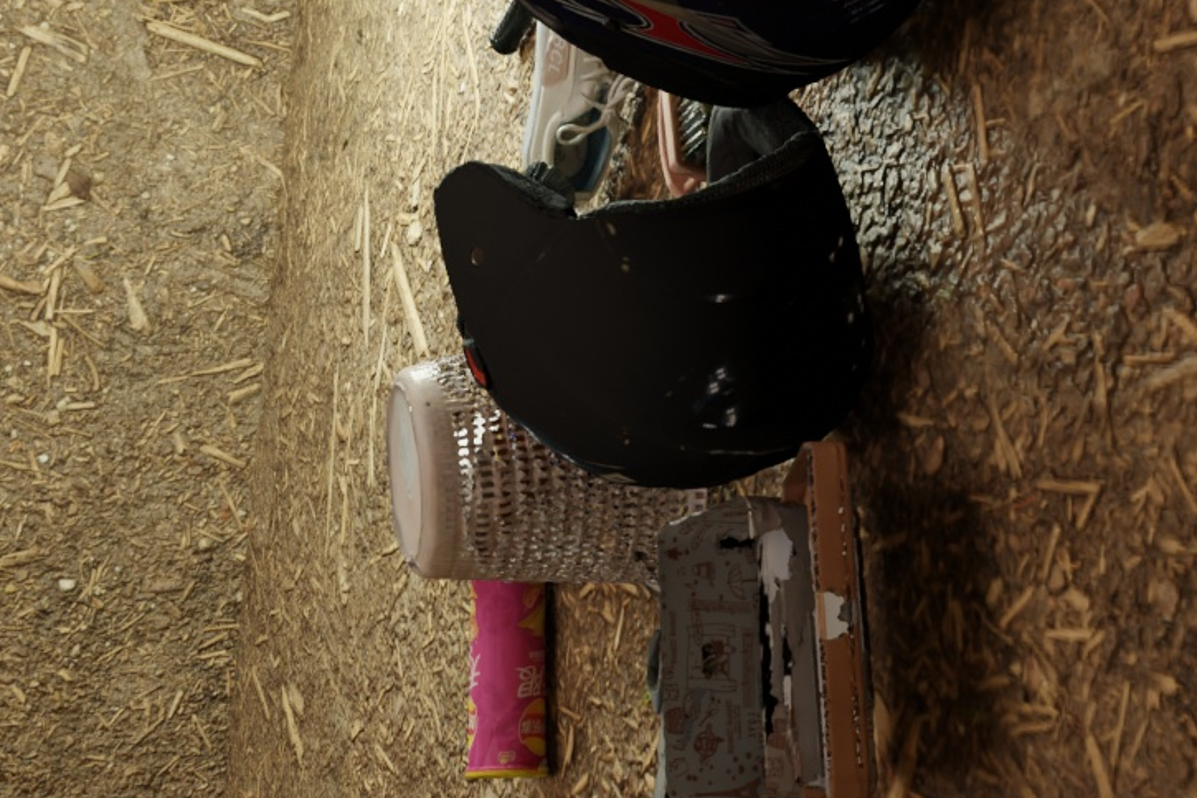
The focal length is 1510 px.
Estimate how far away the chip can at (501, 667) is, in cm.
134.4
